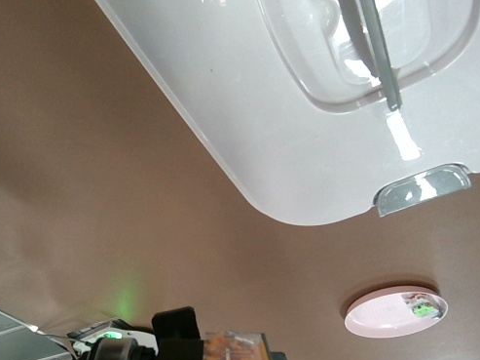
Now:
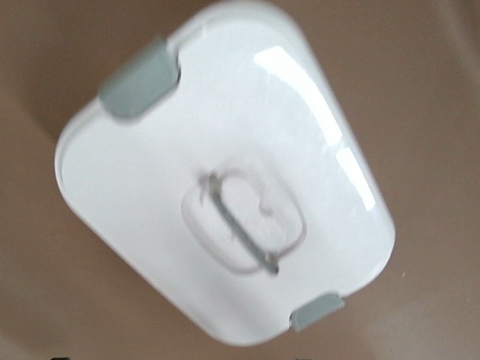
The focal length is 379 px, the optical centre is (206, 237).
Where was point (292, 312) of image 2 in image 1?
[383, 187]
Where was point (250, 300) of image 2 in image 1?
[326, 157]
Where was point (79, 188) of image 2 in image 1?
out of view
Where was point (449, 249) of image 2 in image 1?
out of view
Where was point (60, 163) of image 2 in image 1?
out of view
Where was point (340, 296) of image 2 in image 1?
[466, 173]
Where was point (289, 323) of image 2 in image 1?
[373, 202]
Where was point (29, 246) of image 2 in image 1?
[5, 43]
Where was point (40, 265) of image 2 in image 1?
[23, 78]
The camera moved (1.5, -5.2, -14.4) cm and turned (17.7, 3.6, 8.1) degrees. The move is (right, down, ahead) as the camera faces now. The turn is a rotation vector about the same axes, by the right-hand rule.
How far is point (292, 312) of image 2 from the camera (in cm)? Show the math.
Match in image 1: (383, 187)
Lens distortion: small
Without the rotation = (383, 187) rotated by (-17.7, -3.6, -8.1) degrees = (354, 282)
Disparity in x = 354 - 292 = 62 px
Pixels from centre = 354 - 206 = 148 px
Depth = (focal length * move right - pixels from centre * move ahead) / disparity = (379 * 1.5 - 148 * (-14.4)) / 62 = (568.5 - (-2131.2)) / 62 = 2699.7 / 62 = 43.5 cm
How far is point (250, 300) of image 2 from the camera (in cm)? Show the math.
Match in image 1: (326, 157)
Lens distortion: small
Without the rotation = (326, 157) rotated by (-17.7, -3.6, -8.1) degrees = (294, 262)
Disparity in x = 294 - 250 = 44 px
Pixels from centre = 294 - 206 = 88 px
Depth = (focal length * move right - pixels from centre * move ahead) / disparity = (379 * 1.5 - 88 * (-14.4)) / 44 = (568.5 - (-1267.2)) / 44 = 1835.7 / 44 = 41.7 cm
